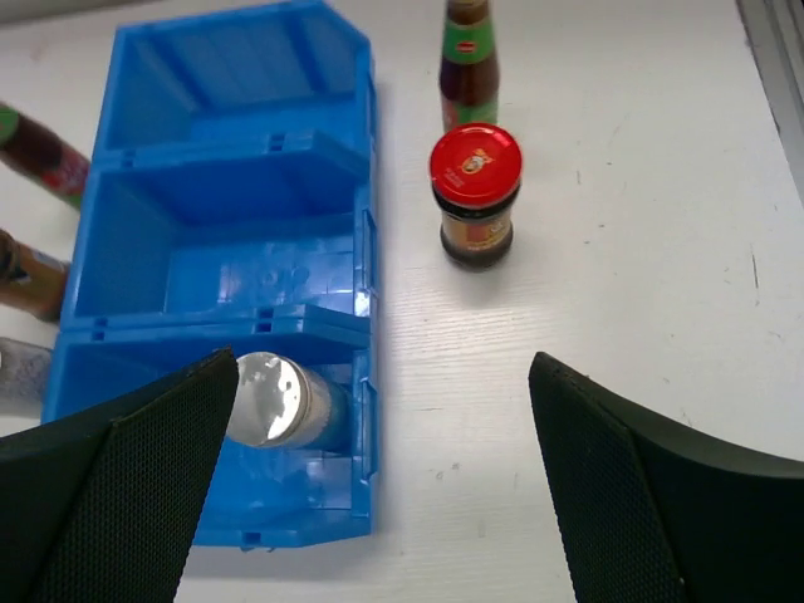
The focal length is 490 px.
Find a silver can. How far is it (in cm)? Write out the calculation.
Pixel: (289, 407)
Edges: (287, 447), (291, 361)
Size in the image = √((291 − 287)² + (447 − 361)²) = 86 px
Real size ≈ 5.3 cm
Depth = focal length × real size / size in the image = 490 × 5.3 / 86 = 30.2 cm
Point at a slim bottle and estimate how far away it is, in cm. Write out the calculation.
Pixel: (470, 68)
Edges: (441, 65), (498, 65)
Size in the image = 498 − 441 = 57 px
Real size ≈ 4.5 cm
Depth = focal length × real size / size in the image = 490 × 4.5 / 57 = 38.7 cm
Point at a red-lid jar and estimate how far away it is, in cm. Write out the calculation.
Pixel: (475, 162)
Edges: (435, 195), (516, 195)
Size in the image = 516 − 435 = 81 px
Real size ≈ 5.8 cm
Depth = focal length × real size / size in the image = 490 × 5.8 / 81 = 35.1 cm
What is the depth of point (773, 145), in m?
0.456
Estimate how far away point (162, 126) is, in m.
0.512
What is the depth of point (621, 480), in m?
0.088
